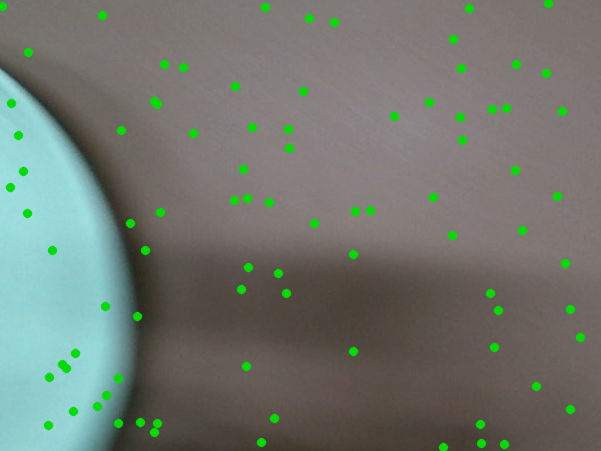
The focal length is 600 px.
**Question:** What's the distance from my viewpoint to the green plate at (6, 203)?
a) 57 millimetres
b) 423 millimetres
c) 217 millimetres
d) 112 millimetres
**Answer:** c) 217 millimetres

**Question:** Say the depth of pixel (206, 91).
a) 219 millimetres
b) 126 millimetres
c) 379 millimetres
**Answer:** a) 219 millimetres

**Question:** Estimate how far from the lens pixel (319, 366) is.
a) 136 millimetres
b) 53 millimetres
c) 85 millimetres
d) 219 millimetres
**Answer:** d) 219 millimetres

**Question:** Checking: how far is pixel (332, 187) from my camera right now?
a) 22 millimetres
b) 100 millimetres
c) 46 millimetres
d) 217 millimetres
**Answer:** d) 217 millimetres

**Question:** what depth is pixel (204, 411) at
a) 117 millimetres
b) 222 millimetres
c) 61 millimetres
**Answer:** b) 222 millimetres

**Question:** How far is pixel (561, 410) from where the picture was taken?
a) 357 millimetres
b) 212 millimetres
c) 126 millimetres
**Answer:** b) 212 millimetres

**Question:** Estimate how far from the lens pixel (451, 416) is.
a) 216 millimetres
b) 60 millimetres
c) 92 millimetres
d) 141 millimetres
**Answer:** a) 216 millimetres

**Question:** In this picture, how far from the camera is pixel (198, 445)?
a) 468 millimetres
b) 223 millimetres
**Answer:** b) 223 millimetres

